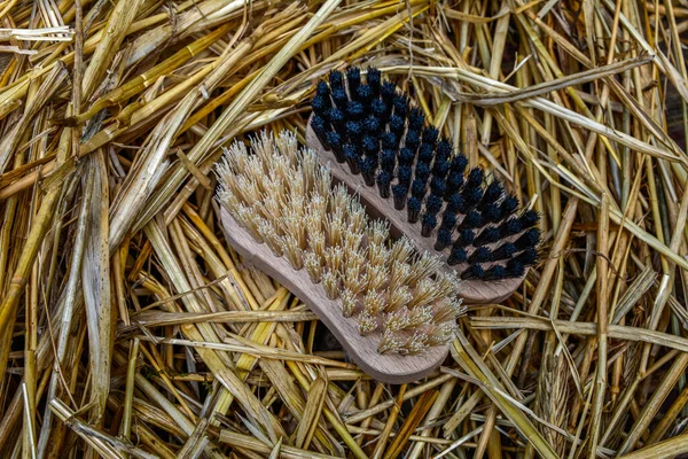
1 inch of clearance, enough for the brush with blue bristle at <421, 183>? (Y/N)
N

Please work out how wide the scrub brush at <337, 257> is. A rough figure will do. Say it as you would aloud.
Two inches

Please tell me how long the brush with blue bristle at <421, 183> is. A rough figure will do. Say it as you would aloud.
Six inches

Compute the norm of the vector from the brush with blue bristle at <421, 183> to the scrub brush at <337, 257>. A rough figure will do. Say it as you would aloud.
Two inches

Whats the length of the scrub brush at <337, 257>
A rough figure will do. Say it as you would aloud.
Six inches

